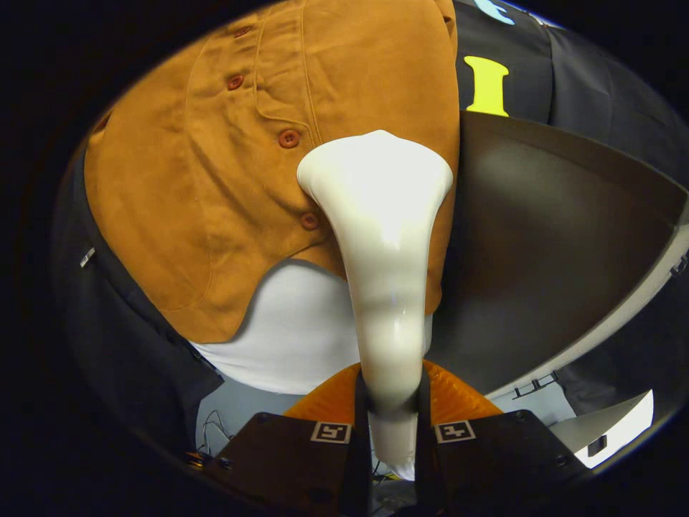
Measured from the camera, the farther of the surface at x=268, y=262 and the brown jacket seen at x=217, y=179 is the surface at x=268, y=262.
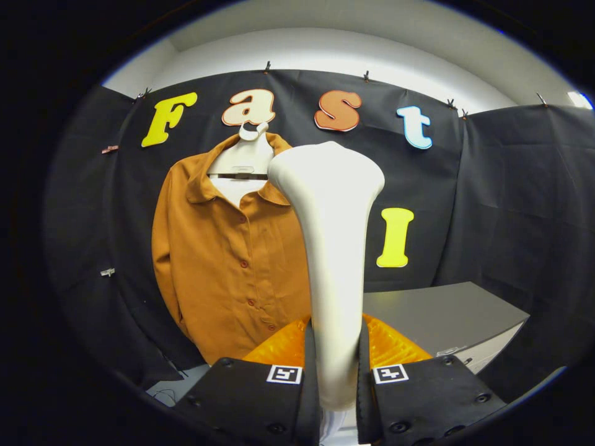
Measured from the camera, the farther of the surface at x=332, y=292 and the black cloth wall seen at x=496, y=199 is the black cloth wall seen at x=496, y=199.
